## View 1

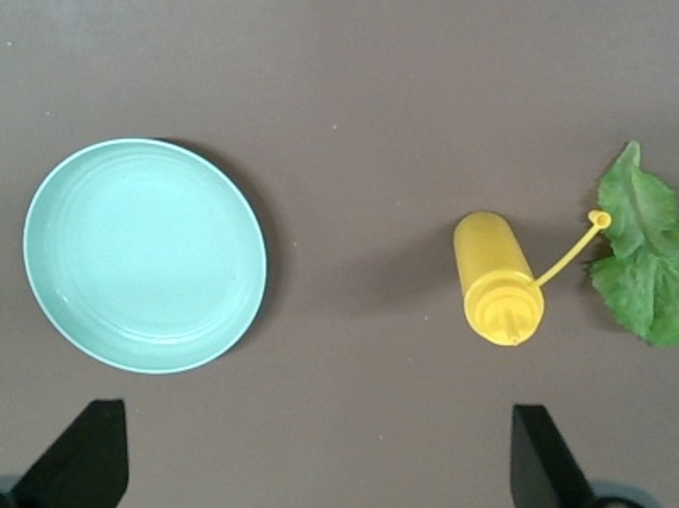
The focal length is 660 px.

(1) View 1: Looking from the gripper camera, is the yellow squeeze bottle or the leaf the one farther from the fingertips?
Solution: leaf
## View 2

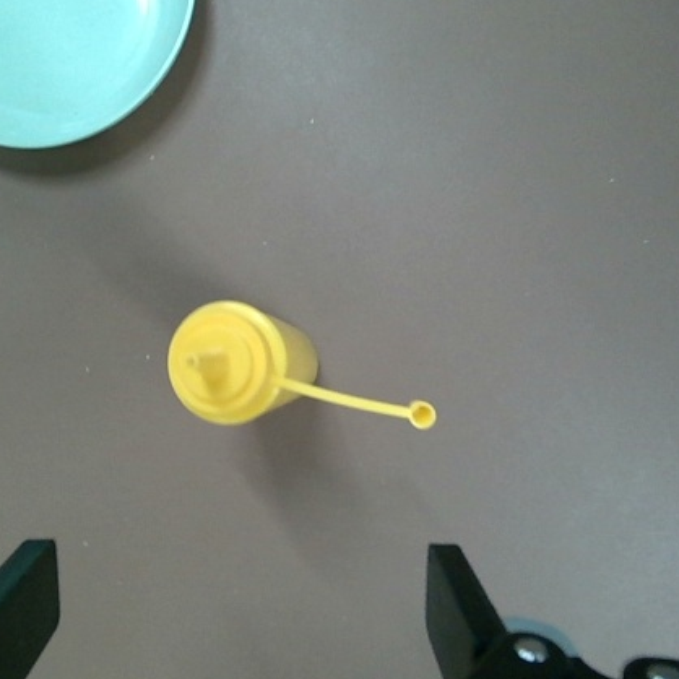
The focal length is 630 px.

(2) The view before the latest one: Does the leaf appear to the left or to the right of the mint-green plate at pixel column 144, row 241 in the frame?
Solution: right
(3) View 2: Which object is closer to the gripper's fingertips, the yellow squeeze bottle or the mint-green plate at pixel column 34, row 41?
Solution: yellow squeeze bottle
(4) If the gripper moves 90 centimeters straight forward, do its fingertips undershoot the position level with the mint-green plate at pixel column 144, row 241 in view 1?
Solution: nope
